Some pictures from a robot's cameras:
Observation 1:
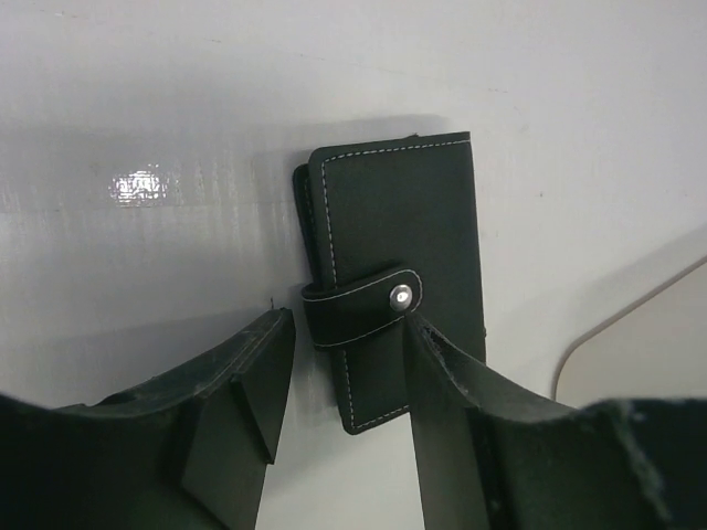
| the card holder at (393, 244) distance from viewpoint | 151 millimeters |
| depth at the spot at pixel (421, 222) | 157 millimeters |
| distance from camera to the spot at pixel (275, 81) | 139 millimeters |
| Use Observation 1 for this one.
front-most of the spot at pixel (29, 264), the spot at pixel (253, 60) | the spot at pixel (29, 264) |
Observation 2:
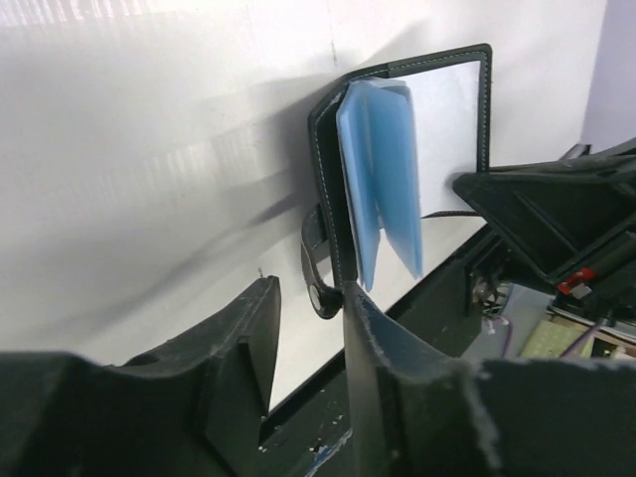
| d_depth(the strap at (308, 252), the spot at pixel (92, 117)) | 60 millimeters |
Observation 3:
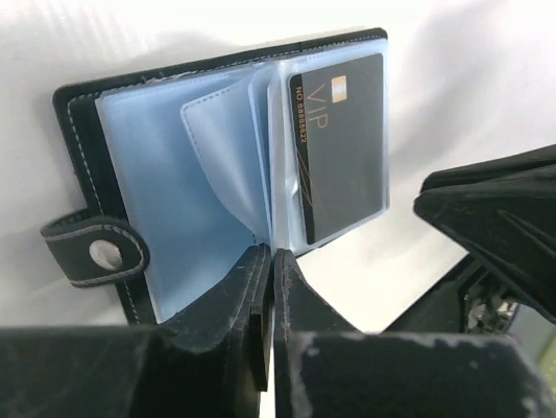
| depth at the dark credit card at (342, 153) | 184 millimeters |
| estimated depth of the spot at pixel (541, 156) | 180 millimeters |
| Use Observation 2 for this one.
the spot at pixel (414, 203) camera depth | 182 millimeters |
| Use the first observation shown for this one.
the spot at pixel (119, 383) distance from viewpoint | 126 millimeters |
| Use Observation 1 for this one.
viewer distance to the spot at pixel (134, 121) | 119 millimeters |
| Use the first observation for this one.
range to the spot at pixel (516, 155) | 210 millimeters |
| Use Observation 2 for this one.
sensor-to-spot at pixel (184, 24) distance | 145 millimeters |
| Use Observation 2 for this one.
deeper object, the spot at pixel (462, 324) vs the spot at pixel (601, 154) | the spot at pixel (462, 324) |
